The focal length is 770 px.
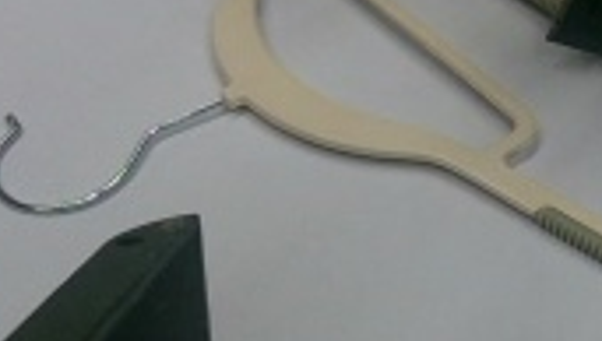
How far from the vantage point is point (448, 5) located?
12.00 inches

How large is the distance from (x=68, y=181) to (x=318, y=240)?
8.4cm

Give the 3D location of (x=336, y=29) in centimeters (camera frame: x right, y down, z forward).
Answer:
(1.5, -5.4, 29.8)

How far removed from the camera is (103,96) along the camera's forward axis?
0.918 feet

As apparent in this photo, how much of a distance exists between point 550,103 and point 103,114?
0.154m

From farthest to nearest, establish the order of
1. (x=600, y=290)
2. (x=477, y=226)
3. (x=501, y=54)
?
(x=501, y=54)
(x=477, y=226)
(x=600, y=290)

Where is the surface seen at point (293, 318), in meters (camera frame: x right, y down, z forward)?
(-0.001, 0.040, 0.207)

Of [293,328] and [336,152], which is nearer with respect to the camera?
[293,328]

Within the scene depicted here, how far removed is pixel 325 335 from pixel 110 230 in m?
0.075

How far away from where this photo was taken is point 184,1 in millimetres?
319

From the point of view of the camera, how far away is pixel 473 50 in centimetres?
28.3

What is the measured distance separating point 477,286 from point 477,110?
0.245ft

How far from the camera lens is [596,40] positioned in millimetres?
256

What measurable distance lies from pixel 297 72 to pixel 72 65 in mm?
82

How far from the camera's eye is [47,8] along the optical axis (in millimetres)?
322

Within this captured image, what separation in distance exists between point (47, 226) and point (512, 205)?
139mm

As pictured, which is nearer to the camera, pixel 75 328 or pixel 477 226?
pixel 75 328

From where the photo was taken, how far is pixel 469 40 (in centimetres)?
28.8

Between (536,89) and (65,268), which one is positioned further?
(536,89)

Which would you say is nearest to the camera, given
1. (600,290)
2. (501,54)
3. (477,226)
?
(600,290)

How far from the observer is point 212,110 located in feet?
0.890

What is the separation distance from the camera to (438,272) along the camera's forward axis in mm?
213

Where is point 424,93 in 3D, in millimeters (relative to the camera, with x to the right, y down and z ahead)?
(44, -27, 267)
